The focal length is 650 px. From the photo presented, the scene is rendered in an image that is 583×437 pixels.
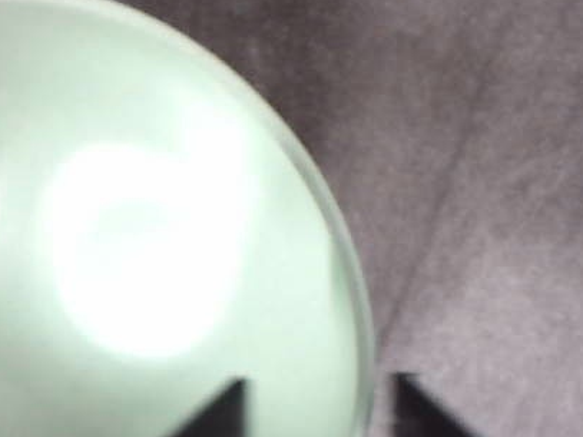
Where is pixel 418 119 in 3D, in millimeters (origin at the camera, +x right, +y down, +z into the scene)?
(32, -25, 161)

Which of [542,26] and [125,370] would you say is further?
[125,370]

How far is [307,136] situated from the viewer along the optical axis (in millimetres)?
167

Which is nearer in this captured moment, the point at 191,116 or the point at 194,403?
the point at 191,116

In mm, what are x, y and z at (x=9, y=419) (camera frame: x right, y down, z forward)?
(-78, 56, 182)

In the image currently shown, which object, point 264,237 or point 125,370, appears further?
point 125,370

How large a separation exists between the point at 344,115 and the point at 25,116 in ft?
0.26

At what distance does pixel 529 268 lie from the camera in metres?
0.16

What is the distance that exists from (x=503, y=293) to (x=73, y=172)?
0.385ft

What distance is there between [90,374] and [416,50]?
12.6 centimetres

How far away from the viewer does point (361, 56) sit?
161 millimetres

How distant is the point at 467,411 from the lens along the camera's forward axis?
0.17 metres

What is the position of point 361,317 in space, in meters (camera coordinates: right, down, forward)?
(0.013, 0.018, 0.115)

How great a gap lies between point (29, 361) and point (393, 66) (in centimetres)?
13.0

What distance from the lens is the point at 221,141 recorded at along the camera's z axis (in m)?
0.16

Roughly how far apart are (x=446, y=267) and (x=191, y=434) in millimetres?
89

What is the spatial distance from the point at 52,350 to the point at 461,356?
11.5 centimetres

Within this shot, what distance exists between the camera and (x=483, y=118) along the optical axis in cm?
15.8

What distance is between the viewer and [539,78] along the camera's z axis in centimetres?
15.4

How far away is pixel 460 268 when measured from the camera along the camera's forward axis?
16.5 centimetres

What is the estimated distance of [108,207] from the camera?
17.9 centimetres
